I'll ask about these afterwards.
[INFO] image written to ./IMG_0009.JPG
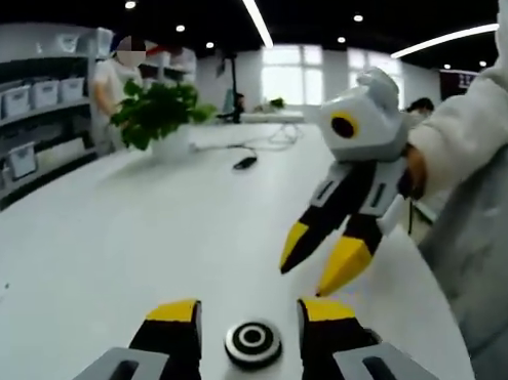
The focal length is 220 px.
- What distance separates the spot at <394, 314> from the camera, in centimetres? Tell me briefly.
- Estimated at 15.3 cm.
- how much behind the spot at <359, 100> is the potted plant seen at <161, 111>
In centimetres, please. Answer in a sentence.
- The potted plant seen at <161, 111> sits 45.0 cm further back.
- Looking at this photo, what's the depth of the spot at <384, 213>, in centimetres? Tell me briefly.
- About 14.1 cm.
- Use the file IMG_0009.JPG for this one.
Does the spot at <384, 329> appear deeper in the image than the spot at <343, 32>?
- no
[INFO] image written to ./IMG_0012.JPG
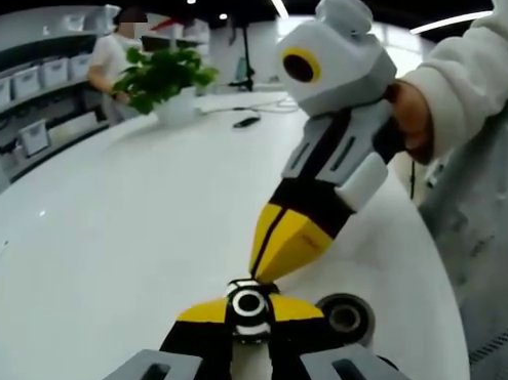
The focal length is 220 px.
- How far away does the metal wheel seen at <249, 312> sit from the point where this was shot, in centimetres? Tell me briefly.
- Maybe 11.0 cm.
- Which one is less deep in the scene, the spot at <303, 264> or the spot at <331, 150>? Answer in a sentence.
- Pretty sure it's the spot at <303, 264>.
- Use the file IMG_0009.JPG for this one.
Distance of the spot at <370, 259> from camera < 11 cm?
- no
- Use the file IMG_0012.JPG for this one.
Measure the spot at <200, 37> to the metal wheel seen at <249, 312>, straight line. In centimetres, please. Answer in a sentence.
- I get 473.7 cm.
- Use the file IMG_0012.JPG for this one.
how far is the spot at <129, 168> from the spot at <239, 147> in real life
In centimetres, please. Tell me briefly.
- approx 22.5 cm
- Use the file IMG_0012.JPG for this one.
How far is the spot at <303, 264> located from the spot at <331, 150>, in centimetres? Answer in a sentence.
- The distance is about 8.1 cm.
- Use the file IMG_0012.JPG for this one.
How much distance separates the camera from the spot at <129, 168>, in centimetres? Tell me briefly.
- Looks like 38.3 cm.
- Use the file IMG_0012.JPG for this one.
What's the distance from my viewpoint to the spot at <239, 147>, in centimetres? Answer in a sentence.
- I'd estimate 42.2 cm.
